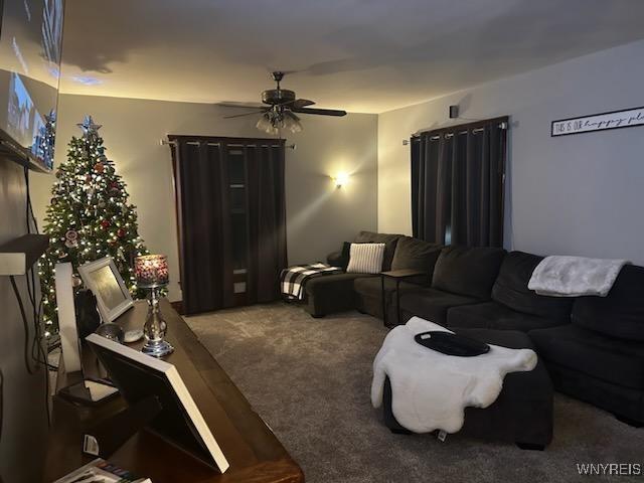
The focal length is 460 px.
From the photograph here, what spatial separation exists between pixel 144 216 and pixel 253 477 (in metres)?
4.61

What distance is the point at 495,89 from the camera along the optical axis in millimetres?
4664

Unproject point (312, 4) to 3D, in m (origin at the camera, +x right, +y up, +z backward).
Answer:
(-0.05, 1.31, -2.53)

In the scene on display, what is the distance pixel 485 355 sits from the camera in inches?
105

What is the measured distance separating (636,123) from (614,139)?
201mm

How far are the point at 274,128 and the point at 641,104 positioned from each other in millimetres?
2888

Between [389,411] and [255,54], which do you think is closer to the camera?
[389,411]

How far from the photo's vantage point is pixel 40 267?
13.0 feet

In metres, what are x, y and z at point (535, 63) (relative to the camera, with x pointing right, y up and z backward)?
(1.87, 1.56, -4.01)

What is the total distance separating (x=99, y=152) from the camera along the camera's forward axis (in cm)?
450

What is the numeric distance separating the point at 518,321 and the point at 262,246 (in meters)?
3.22

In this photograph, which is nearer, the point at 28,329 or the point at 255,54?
the point at 28,329

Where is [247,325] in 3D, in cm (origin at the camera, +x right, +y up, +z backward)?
(-81, -91, -497)

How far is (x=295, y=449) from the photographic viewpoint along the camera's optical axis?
2627mm

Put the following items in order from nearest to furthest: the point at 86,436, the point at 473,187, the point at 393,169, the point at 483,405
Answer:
1. the point at 86,436
2. the point at 483,405
3. the point at 473,187
4. the point at 393,169

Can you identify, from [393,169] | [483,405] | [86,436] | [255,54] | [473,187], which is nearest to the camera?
[86,436]

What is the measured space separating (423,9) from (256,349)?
3.07 m

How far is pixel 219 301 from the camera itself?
5586 millimetres

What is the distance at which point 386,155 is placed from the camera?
6395mm

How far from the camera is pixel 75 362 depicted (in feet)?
6.17

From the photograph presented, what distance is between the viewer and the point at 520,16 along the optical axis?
280cm

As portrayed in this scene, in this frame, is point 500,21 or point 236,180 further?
point 236,180

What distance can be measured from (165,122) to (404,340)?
3825mm
